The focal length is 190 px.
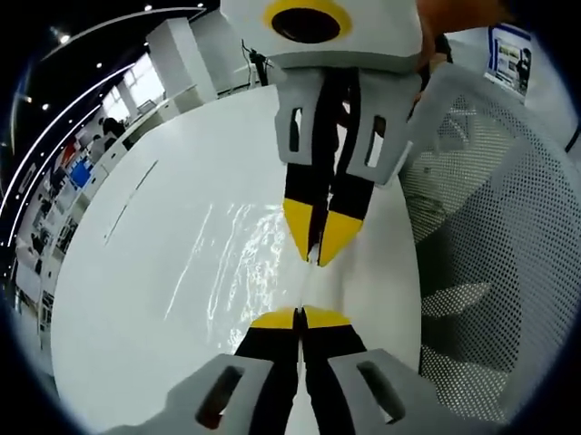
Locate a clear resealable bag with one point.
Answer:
(243, 265)

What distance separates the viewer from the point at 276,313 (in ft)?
0.324

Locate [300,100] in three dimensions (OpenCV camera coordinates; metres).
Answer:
(0.002, -0.068, 0.096)

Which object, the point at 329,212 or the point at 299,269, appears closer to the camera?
the point at 329,212

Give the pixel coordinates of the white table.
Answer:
[127, 299]

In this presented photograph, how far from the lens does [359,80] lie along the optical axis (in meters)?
0.075

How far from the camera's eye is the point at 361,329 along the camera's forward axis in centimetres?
13.7

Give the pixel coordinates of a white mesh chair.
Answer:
[495,227]

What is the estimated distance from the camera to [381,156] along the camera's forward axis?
0.089 metres

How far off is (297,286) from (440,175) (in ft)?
0.639

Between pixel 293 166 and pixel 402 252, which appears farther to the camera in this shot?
pixel 402 252

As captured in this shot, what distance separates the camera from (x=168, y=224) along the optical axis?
26.5 centimetres

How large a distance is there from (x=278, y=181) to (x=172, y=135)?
59.7cm

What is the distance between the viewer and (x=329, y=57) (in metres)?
0.065

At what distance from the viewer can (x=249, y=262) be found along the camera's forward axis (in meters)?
0.198

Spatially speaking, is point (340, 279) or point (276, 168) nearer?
point (340, 279)

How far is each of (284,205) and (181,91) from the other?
400.2 centimetres

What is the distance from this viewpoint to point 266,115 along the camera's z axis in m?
0.426

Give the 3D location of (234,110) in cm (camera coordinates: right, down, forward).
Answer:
(-19.7, -35.0, 52.6)

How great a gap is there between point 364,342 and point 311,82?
191mm
